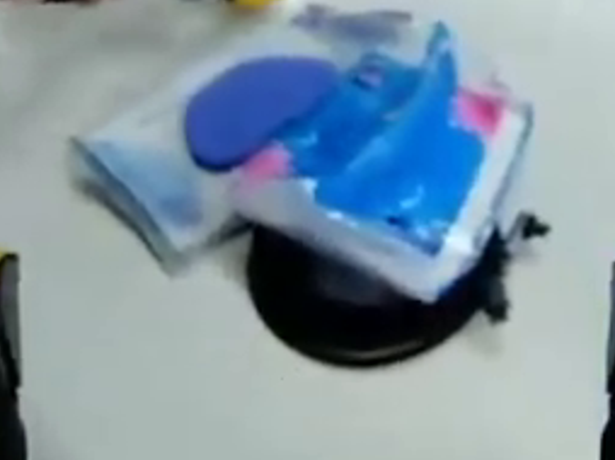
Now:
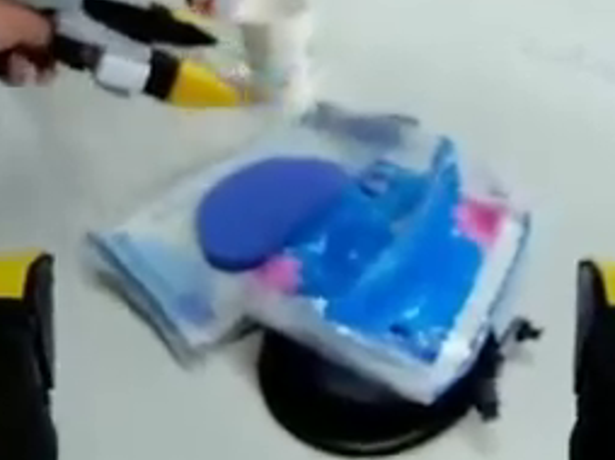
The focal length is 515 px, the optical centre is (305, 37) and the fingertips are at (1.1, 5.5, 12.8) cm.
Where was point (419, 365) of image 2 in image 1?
[419, 257]
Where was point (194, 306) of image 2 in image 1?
[180, 209]
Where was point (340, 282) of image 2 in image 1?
[331, 166]
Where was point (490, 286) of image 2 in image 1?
[492, 180]
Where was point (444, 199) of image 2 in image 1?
[441, 88]
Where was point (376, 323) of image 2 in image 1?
[371, 209]
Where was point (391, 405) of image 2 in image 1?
[390, 305]
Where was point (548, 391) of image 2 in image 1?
[558, 292]
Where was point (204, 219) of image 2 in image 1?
[190, 120]
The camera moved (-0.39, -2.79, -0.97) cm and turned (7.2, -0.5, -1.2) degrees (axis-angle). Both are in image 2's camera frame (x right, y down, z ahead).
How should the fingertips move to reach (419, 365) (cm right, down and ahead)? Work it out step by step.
In image 1: (419, 257)
Lens distortion: too large to triangulate
Estimated depth: about 16.9 cm
Right of the camera: about 4.5 cm
Down from the camera: about 12.9 cm
Offset = (right, down, depth) - fingertips = (4.5, 12.9, 16.9) - (1.1, 5.5, 12.8) = (3.4, 7.4, 4.1) cm
Between the fingers? no
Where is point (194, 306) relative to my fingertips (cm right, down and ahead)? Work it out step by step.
In image 1: (180, 209)
Lens distortion: too large to triangulate
Estimated depth: about 24.3 cm
Right of the camera: about -5.9 cm
Down from the camera: about 14.3 cm
Offset = (right, down, depth) - fingertips = (-5.9, 14.3, 24.3) - (1.1, 5.5, 12.8) = (-7.0, 8.8, 11.5) cm
Between the fingers? no
